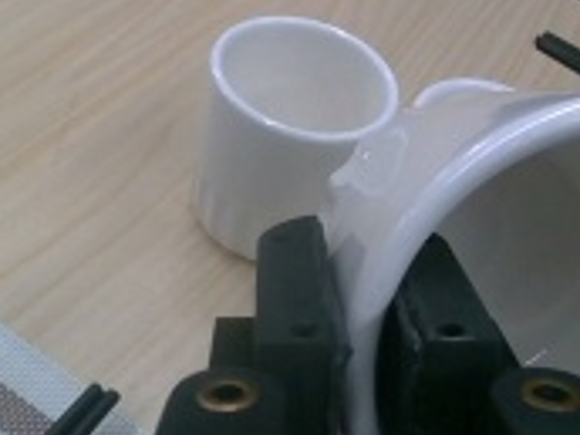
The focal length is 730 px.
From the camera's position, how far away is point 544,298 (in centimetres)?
16.7

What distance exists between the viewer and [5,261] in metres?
0.247

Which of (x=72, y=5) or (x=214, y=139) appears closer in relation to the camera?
(x=214, y=139)

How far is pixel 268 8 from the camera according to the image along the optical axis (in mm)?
385

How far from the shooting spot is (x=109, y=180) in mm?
282

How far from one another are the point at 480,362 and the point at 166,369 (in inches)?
6.83

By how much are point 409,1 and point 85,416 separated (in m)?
0.313

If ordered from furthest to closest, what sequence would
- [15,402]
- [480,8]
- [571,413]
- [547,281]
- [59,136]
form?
[480,8], [59,136], [15,402], [547,281], [571,413]

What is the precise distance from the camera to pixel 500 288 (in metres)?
0.170

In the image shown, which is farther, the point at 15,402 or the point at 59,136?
the point at 59,136

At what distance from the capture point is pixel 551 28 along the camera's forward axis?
1.441ft

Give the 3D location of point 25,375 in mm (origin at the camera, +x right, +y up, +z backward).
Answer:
(-81, -49, -222)

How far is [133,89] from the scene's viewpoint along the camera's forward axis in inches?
12.55

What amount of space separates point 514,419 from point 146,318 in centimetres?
19.2

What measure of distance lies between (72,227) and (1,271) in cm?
3.0

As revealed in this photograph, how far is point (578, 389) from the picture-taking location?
7.0 centimetres

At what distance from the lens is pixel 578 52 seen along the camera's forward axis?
1.388 feet

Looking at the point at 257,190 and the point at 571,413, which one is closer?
the point at 571,413

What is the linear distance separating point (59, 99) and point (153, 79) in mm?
43

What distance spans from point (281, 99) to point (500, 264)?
127 millimetres

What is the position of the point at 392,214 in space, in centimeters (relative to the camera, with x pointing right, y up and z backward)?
(1.3, 0.0, -9.0)

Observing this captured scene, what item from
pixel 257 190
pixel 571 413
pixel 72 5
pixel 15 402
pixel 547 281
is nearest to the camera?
pixel 571 413

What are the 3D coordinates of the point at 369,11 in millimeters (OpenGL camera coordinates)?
(43, 113, -405)
